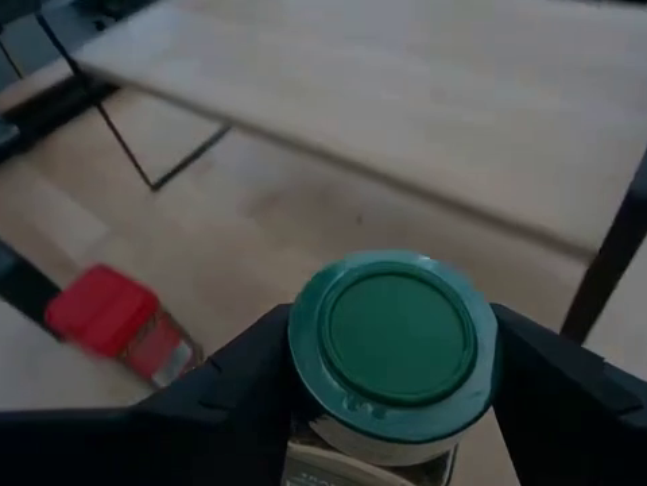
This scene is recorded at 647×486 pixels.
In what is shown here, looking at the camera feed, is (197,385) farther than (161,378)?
No

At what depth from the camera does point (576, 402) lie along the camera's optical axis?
63mm

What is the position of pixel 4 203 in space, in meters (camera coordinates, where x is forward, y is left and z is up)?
(0.519, 0.363, 0.045)

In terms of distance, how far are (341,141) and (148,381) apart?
201 millimetres

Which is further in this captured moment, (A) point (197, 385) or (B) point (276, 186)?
(B) point (276, 186)

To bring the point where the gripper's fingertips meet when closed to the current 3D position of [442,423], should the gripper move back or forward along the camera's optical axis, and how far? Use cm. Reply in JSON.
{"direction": "back", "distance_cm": 3.1}

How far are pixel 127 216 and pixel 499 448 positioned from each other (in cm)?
39.9

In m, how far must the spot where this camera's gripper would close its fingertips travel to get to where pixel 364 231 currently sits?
0.282

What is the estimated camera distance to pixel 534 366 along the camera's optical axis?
7.4 cm

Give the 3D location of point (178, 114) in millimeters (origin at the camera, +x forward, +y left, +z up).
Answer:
(576, 186, 166)

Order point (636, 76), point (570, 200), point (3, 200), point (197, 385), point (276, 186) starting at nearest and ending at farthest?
point (197, 385), point (570, 200), point (636, 76), point (276, 186), point (3, 200)

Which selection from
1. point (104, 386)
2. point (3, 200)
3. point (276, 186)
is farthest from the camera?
point (3, 200)

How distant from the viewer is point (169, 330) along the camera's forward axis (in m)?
0.289

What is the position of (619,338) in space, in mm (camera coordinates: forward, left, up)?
(286, -202, -65)

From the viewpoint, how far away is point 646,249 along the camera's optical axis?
32.4cm

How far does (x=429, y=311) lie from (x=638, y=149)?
168mm

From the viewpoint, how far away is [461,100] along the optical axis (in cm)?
23.5

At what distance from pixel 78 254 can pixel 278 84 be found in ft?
0.942

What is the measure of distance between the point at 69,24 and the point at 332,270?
11.161 ft

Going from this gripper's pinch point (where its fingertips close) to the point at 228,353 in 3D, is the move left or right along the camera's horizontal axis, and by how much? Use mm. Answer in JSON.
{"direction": "left", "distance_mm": 33}

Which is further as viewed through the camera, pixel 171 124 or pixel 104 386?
pixel 171 124

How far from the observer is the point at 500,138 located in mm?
212

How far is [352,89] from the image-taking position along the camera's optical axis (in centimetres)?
26.0

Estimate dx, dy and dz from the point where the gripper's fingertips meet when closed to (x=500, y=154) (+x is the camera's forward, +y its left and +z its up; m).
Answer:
(0.096, -0.068, 0.061)

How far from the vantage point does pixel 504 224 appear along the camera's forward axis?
0.601ft

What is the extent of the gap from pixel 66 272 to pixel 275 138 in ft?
0.953

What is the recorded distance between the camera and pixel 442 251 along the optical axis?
1.175ft
